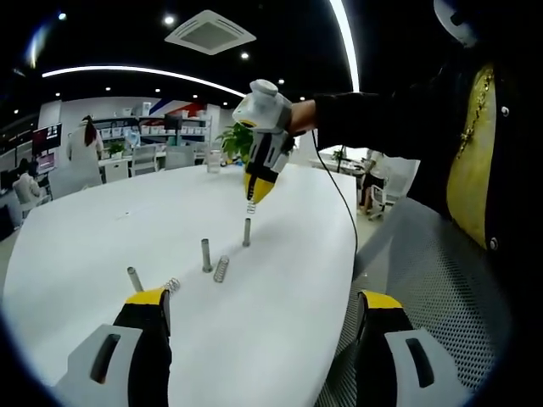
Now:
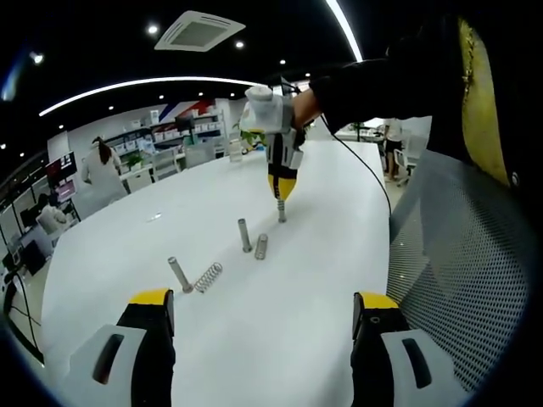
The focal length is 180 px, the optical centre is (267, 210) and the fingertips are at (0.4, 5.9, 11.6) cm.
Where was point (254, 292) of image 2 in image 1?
[208, 315]
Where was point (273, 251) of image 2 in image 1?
[233, 275]
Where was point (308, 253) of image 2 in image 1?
[267, 283]
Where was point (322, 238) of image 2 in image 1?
[284, 268]
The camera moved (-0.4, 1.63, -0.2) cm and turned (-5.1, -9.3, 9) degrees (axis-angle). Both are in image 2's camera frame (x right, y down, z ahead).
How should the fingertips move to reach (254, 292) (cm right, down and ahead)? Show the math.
In image 1: (208, 315)
Lens distortion: too large to triangulate
Estimated depth ≈ 21.4 cm
Right of the camera ≈ -1.7 cm
Down from the camera ≈ 10.6 cm
From the fingertips = (right, down, depth) - fingertips = (-1.7, 10.6, 21.4) - (0.4, 5.9, 11.6) = (-2.1, 4.7, 9.8) cm
Would closing now pinch that exact spot? no
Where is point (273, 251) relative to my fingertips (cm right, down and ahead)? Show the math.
In image 1: (233, 275)
Lens distortion: small
Without the rotation = (233, 275) rotated by (5.1, 9.3, -9) degrees = (272, 259)
Parallax in y = 259 - 251 = 8 px, too small to triangulate
Estimated depth ≈ 28.7 cm
Right of the camera ≈ 1.0 cm
Down from the camera ≈ 6.7 cm
From the fingertips = (right, down, depth) - fingertips = (1.0, 6.7, 28.7) - (0.4, 5.9, 11.6) = (0.6, 0.8, 17.1) cm
Would closing now pinch that exact spot? no
